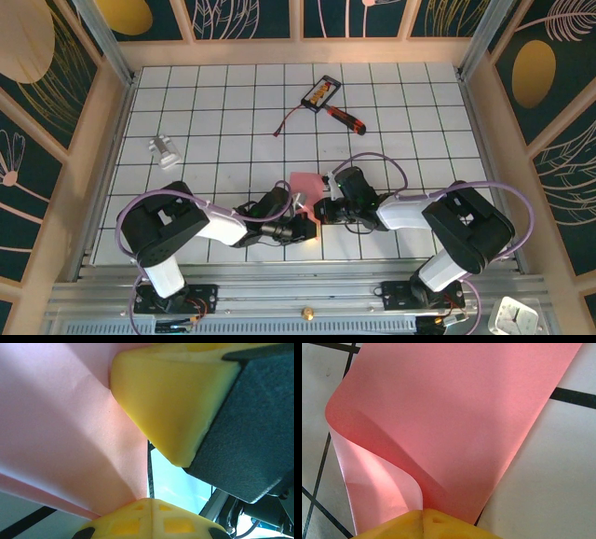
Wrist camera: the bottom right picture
Looking at this wrist-camera photo, should the end effector go up or down to be pointed right at the paper at (463,399)? Answer in JSON. Answer: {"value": "up"}
Lateral offset, tool tip to the paper at (463,399)? In mm, please. Answer in JSON. Count right as positive. Answer: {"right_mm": 16}
